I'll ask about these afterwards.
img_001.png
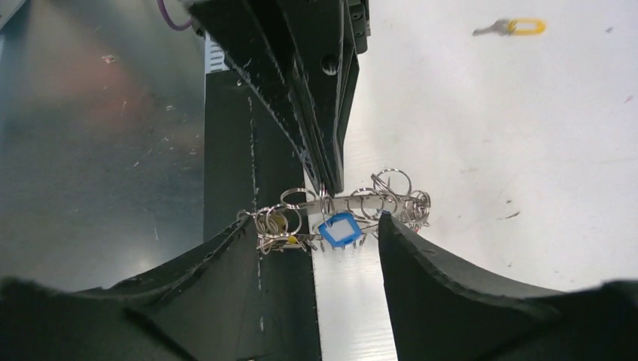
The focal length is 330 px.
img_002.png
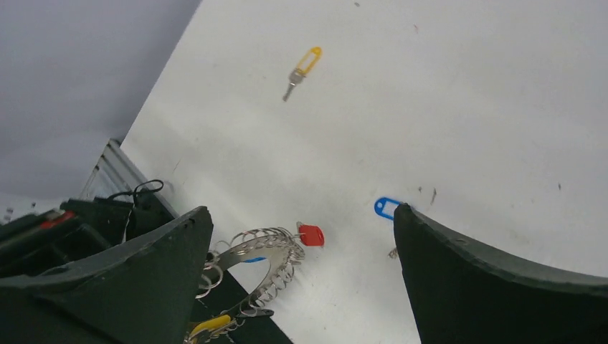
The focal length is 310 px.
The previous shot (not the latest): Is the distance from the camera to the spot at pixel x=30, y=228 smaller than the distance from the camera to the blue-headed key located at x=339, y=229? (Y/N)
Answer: N
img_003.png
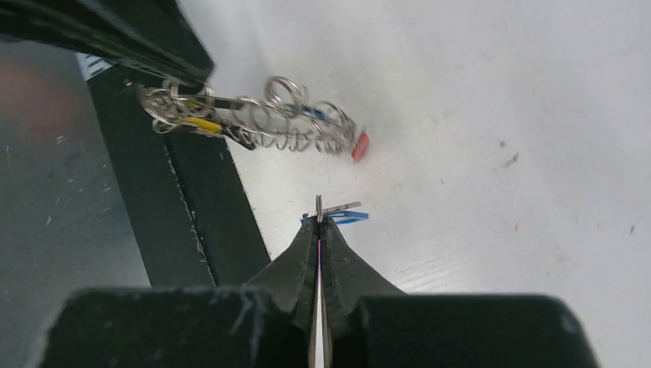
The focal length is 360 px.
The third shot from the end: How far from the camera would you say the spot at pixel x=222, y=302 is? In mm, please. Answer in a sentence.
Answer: The distance between the lens and the spot at pixel x=222, y=302 is 94 millimetres.
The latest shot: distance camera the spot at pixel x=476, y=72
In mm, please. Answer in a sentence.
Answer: Measured from the camera, the spot at pixel x=476, y=72 is 319 millimetres away.
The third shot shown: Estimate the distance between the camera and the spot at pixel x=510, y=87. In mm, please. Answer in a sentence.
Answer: By my estimate, the spot at pixel x=510, y=87 is 313 millimetres from the camera.
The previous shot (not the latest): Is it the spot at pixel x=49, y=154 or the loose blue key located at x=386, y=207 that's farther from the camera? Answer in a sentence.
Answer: Between the spot at pixel x=49, y=154 and the loose blue key located at x=386, y=207, the object deeper in the scene is the spot at pixel x=49, y=154.
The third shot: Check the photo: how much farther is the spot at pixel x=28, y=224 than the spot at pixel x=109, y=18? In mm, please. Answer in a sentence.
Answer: Depth-wise, the spot at pixel x=28, y=224 exceeds the spot at pixel x=109, y=18 by 254 millimetres.
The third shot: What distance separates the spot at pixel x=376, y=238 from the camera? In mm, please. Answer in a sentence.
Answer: The camera sees the spot at pixel x=376, y=238 at a depth of 326 millimetres.
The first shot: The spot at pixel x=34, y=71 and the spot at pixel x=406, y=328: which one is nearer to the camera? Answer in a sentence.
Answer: Of the two, the spot at pixel x=34, y=71 and the spot at pixel x=406, y=328, the one nearest the camera is the spot at pixel x=406, y=328.
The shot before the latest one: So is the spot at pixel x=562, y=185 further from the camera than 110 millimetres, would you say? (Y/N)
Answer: Y
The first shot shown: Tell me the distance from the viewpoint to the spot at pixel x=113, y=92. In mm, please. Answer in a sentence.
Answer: The range from the camera to the spot at pixel x=113, y=92 is 464 millimetres.
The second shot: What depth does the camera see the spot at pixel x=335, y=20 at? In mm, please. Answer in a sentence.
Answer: The camera sees the spot at pixel x=335, y=20 at a depth of 454 millimetres.
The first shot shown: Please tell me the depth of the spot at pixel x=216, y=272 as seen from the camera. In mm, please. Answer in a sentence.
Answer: The spot at pixel x=216, y=272 has a depth from the camera of 89 millimetres.
